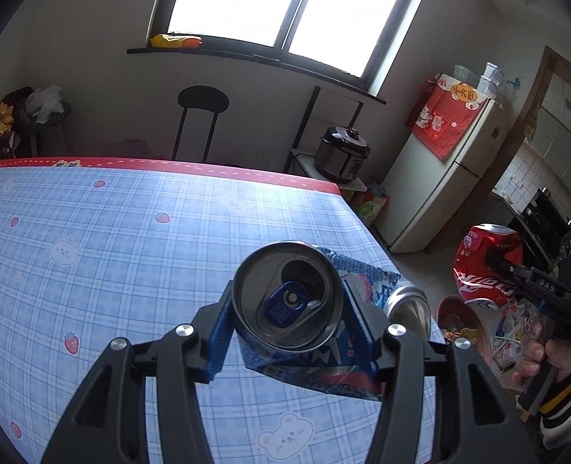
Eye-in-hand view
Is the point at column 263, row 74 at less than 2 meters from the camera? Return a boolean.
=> true
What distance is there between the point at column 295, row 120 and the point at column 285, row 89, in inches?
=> Somewhere around 8 inches.
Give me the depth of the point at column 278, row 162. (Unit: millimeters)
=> About 1514 millimeters.
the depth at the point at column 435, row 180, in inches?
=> 50 inches.
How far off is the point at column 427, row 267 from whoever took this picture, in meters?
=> 1.72 meters or so.
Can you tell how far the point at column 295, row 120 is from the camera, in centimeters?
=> About 130 centimeters.
